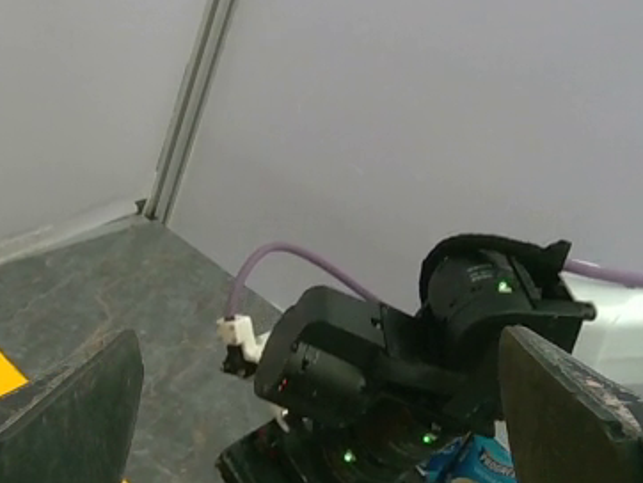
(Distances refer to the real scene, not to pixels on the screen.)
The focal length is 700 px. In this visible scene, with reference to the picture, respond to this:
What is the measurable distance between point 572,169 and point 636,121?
84 mm

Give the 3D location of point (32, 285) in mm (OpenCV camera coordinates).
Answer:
(-346, 52, 829)

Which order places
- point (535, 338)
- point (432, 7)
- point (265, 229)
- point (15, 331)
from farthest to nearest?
1. point (265, 229)
2. point (432, 7)
3. point (15, 331)
4. point (535, 338)

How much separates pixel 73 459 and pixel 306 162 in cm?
85.7

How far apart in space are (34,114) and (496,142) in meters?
0.533

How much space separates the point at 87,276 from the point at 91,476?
808 millimetres

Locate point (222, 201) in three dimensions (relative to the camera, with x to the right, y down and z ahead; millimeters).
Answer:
(-148, -60, 1044)

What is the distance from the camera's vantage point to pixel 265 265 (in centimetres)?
102.9

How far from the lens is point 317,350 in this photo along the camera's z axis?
1.213 ft

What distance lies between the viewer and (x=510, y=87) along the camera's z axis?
0.795m

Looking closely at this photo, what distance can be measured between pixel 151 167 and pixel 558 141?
586mm

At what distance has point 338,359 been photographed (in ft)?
1.222

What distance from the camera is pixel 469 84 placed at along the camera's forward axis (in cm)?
81.7

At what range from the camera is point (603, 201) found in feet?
2.548

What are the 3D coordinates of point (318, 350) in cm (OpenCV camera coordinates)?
(-0.1, 5.8, 37.0)

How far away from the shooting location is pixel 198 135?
1036 mm

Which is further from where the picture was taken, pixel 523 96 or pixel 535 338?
pixel 523 96

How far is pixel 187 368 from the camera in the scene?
2.649 feet

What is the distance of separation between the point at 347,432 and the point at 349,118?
0.561 m

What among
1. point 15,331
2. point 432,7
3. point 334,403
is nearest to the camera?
point 334,403

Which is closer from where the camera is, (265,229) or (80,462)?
(80,462)

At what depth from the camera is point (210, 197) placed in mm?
1054

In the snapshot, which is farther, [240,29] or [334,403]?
[240,29]
